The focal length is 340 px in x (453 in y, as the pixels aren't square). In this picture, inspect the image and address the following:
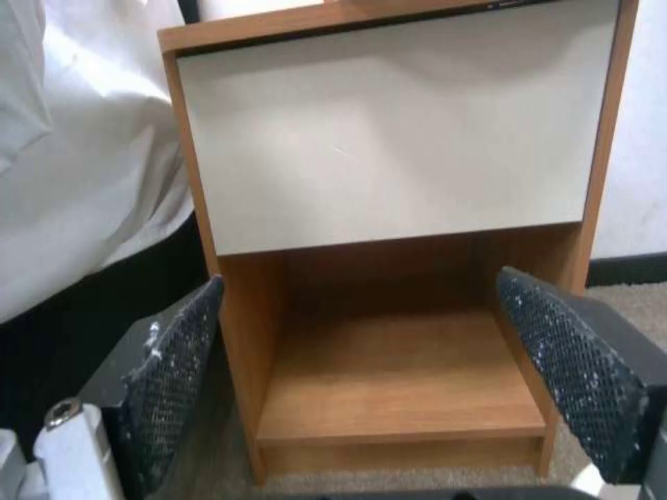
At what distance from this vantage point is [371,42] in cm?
28.4

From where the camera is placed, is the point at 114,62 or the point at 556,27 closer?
the point at 556,27

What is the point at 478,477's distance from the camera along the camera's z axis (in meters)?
0.464

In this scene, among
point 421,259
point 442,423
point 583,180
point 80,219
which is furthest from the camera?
point 421,259

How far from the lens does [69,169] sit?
264 millimetres

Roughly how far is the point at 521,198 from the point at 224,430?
0.499 meters

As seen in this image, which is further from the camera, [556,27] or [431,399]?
[431,399]

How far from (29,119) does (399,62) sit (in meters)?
0.254

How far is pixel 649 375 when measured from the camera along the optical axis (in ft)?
0.235

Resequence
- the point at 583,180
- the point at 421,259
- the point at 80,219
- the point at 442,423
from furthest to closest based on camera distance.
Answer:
the point at 421,259, the point at 442,423, the point at 583,180, the point at 80,219

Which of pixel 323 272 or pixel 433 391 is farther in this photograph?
pixel 323 272

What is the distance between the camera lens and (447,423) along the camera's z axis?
450 mm

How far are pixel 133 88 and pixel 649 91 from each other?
31.11 inches

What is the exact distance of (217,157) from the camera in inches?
12.87

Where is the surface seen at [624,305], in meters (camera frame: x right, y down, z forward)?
(0.555, 0.073, 0.644)

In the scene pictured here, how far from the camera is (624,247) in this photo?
2.232 feet

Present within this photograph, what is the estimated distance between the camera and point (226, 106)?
1.014 feet

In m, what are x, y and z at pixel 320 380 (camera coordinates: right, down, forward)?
(-0.022, 0.148, 0.527)

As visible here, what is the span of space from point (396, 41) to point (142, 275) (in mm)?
336

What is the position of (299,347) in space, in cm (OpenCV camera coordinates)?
(-6.0, 12.0, 58.4)

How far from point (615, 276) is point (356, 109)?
2.259ft

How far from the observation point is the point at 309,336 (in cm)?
60.3

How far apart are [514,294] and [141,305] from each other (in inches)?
16.03
